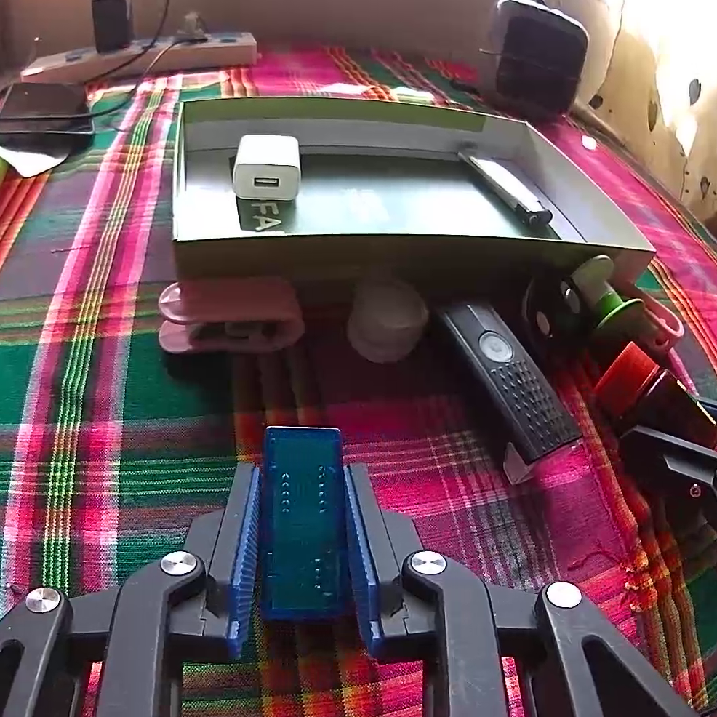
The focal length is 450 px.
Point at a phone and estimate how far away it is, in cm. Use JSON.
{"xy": [44, 112], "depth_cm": 25.3}
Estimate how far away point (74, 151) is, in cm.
25.1
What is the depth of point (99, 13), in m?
0.323
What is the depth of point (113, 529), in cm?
11.6
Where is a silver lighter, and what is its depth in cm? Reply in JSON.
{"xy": [506, 185], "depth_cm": 23.9}
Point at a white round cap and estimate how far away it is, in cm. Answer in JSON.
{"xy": [386, 319], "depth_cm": 15.2}
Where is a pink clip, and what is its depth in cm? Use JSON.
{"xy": [230, 315], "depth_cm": 14.0}
